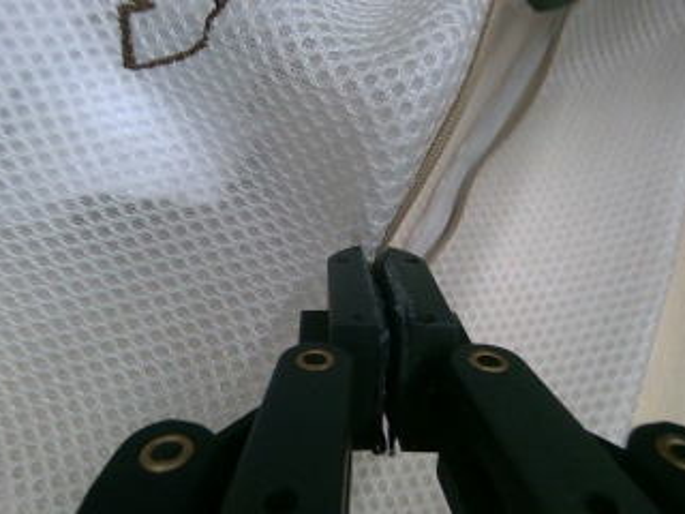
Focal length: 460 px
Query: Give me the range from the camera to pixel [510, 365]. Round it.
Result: ~7 cm.
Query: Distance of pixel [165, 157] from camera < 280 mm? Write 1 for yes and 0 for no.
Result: 1
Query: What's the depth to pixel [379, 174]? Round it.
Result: ~12 cm.
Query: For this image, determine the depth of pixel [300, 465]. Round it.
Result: ~5 cm.
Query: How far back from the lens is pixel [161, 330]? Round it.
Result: ~12 cm.
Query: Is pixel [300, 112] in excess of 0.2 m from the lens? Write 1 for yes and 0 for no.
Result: 0
